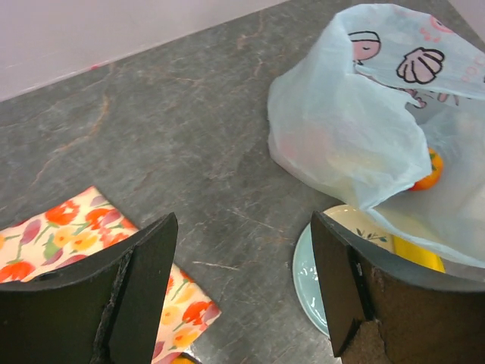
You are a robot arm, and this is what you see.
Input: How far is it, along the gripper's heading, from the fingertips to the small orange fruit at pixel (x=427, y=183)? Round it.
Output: 0.21 m or so.
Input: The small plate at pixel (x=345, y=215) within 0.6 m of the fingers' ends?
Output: Yes.
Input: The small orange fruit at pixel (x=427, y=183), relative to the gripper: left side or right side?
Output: Right, I think.
